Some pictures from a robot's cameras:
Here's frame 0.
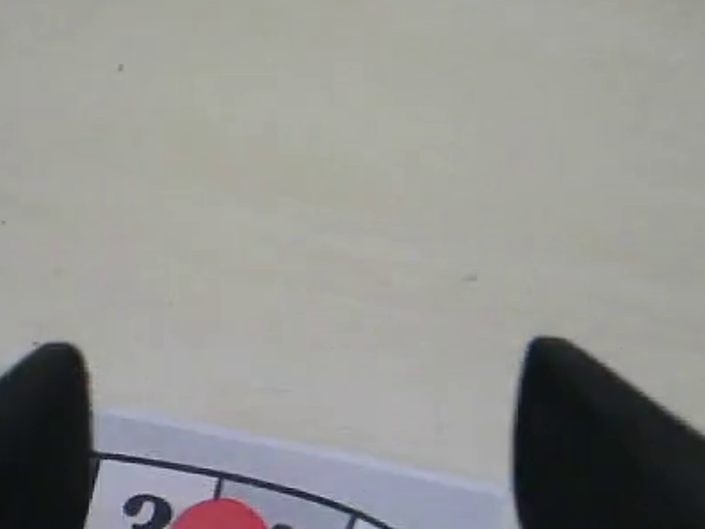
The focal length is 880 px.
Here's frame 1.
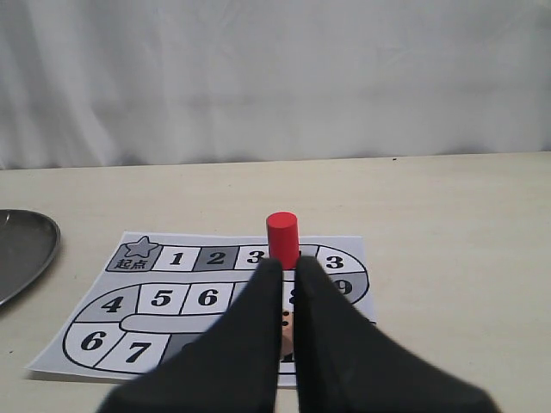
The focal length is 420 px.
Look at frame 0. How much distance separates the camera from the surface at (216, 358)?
0.332m
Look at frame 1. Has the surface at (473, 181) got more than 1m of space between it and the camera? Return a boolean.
false
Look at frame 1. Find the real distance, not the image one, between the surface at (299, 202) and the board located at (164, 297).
0.237m
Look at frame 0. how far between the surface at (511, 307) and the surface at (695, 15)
0.162m
